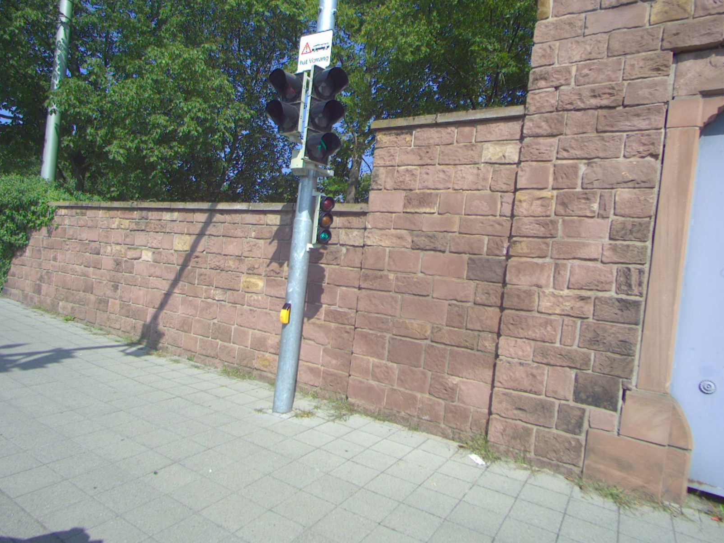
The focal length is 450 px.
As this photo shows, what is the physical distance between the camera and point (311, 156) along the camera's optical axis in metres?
3.94

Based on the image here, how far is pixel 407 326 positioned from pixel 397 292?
13.2 inches

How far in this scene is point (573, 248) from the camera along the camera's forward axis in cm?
365

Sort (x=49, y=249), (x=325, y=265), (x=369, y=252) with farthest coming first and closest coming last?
(x=49, y=249), (x=325, y=265), (x=369, y=252)

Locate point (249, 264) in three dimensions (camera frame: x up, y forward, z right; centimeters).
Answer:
(8, 563, -144)

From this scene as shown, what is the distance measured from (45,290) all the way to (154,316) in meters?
3.50

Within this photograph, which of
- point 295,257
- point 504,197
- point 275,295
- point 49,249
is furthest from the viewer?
point 49,249

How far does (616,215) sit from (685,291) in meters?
0.72

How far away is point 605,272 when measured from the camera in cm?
355

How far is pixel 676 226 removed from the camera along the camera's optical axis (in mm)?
3387

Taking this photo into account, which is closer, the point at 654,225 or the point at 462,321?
the point at 654,225

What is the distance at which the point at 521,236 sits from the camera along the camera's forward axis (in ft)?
12.7

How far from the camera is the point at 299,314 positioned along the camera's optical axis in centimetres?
433

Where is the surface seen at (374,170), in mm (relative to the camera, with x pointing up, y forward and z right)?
(1018, 4703, 129)

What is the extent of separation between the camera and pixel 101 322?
725 cm

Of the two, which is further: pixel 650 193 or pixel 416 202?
pixel 416 202

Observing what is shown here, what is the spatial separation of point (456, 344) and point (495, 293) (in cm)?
57

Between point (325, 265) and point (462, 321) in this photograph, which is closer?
point (462, 321)

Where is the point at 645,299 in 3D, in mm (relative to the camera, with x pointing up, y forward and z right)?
(-206, 3433, 2137)

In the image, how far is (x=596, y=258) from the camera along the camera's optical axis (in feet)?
11.7

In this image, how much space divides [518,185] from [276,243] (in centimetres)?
285

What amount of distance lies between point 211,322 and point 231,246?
1032 mm

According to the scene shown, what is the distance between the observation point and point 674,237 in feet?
11.2
